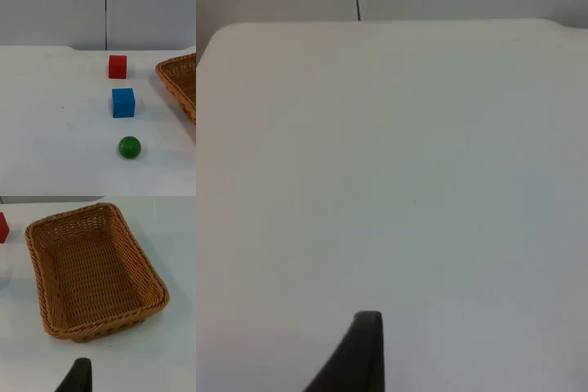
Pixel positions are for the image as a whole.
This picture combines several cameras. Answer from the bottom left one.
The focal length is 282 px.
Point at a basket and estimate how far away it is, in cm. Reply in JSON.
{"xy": [108, 321], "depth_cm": 40.3}
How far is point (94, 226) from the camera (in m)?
0.603
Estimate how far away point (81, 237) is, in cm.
60.4
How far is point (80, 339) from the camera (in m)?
0.438
